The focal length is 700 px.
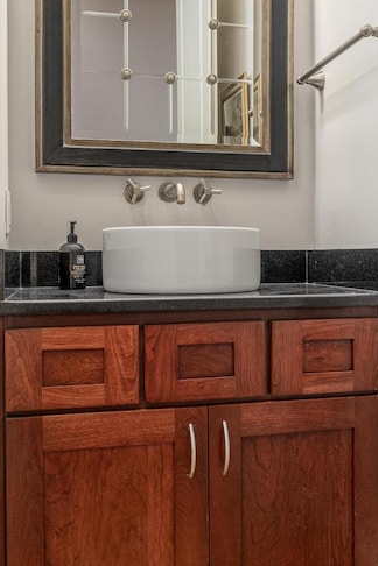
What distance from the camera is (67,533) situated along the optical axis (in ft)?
4.63

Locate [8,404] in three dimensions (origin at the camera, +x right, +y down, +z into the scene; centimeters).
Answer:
(-34, 23, 139)

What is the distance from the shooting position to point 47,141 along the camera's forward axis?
1.91m

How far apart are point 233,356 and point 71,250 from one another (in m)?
0.53

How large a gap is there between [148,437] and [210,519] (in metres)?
0.22

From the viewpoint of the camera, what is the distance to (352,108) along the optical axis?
70.1 inches

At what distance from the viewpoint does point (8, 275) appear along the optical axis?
71.8 inches

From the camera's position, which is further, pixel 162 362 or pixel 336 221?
pixel 336 221

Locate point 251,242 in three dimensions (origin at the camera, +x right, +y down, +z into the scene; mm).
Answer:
(144, -92, 1603)

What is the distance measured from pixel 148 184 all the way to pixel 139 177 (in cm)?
3

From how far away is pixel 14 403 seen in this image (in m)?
1.39

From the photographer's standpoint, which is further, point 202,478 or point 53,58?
point 53,58

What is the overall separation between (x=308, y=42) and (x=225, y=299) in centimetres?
102

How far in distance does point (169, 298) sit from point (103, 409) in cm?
26

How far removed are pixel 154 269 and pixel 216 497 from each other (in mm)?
496

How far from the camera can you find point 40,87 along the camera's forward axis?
6.26 ft

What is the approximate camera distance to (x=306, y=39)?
2.07 metres

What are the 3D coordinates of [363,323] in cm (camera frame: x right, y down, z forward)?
(39, 9, 153)

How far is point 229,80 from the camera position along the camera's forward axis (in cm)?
200

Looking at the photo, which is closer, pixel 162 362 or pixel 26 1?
pixel 162 362

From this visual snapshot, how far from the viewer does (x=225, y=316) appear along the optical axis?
1469 millimetres
